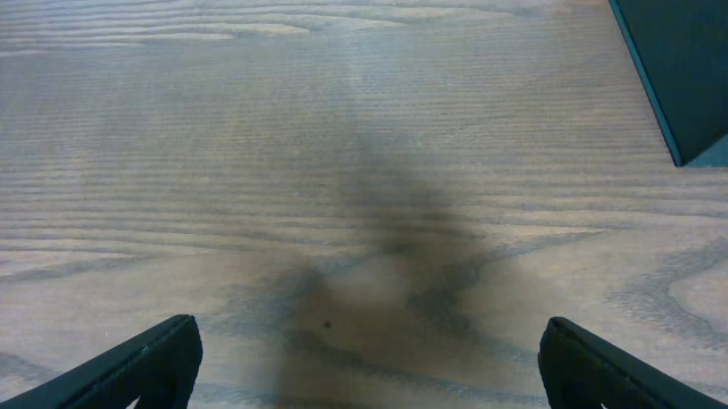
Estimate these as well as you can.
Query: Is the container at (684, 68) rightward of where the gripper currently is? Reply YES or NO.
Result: YES
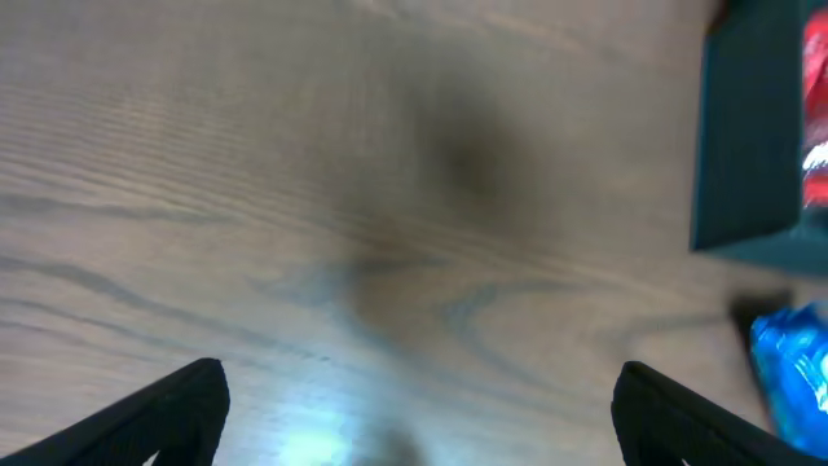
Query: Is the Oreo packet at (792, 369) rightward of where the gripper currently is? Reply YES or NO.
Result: YES
